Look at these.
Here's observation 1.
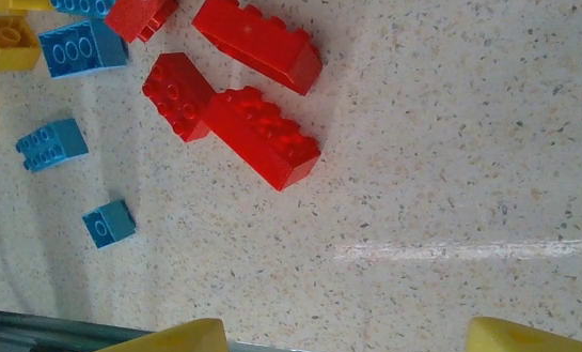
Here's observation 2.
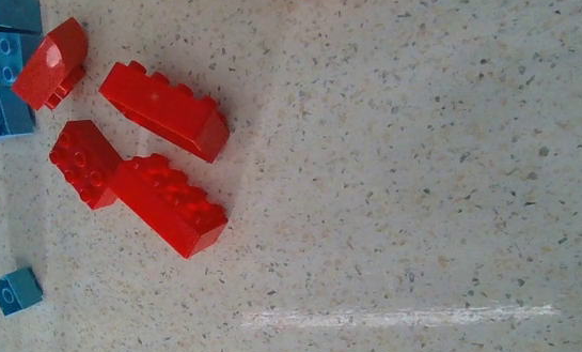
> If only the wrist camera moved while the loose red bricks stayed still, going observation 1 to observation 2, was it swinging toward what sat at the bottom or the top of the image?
the top
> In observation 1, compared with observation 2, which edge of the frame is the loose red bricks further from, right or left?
left
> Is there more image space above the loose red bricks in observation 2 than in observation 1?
yes
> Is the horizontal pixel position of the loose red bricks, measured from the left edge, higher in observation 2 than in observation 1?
no
